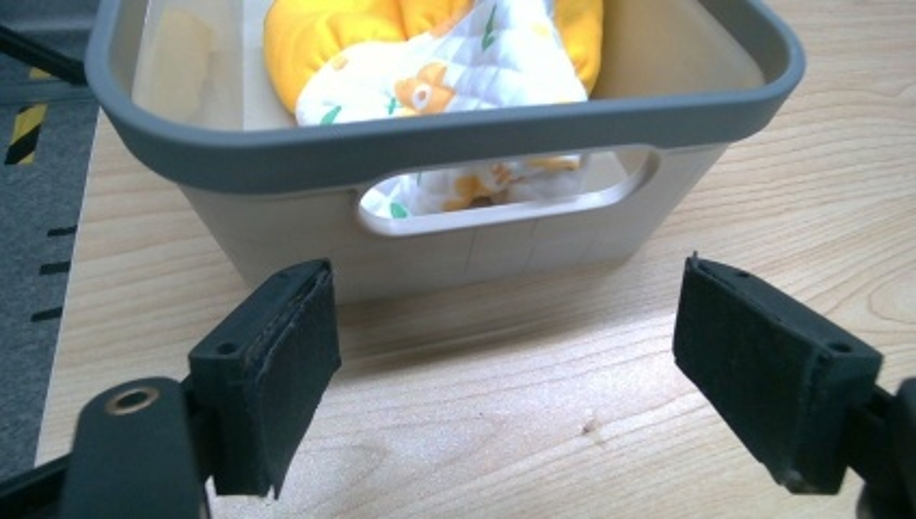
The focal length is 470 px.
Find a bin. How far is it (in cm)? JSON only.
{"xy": [701, 59], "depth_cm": 17.4}
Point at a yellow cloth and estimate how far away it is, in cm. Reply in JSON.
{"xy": [314, 27], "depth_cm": 20.5}
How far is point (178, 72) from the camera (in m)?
0.150
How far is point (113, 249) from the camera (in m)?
0.180
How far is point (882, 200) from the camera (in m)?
0.242
